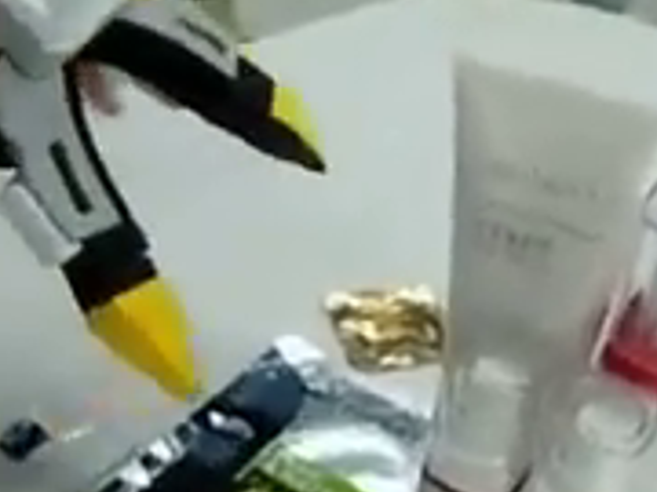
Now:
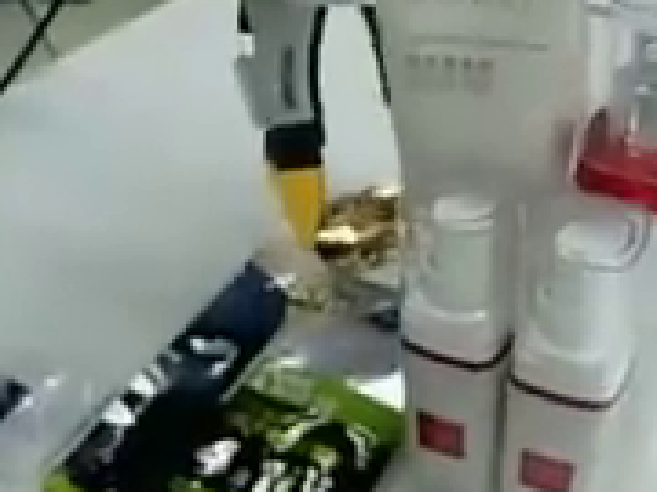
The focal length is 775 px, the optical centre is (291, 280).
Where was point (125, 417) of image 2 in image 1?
[141, 478]
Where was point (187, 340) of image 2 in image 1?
[207, 414]
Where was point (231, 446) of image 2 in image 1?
out of view
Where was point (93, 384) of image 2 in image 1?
[113, 441]
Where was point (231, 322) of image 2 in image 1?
[251, 404]
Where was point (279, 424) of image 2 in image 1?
out of view
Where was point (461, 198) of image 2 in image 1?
[499, 361]
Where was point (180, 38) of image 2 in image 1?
hidden
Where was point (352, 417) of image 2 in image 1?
out of view
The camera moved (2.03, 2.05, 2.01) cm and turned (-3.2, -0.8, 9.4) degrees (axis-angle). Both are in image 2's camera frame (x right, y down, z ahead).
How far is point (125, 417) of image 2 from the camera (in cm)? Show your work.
In image 1: (141, 478)
Lens distortion: too large to triangulate
Depth ≈ 30.4 cm
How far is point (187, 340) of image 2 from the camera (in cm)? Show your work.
In image 1: (207, 414)
Lens distortion: small
Without the rotation = (207, 414) rotated by (3.2, 0.8, -9.4) degrees = (238, 381)
Shift in x = 238 - 187 = 51 px
Pixels from centre = 238 - 291 = -53 px
Depth = (focal length * move right - pixels from centre * move ahead) / shift = (775 * 2.03 - (-53) * 2.01) / 51 = (1573.25 - (-106.53)) / 51 = 1679.78 / 51 = 32.9 cm
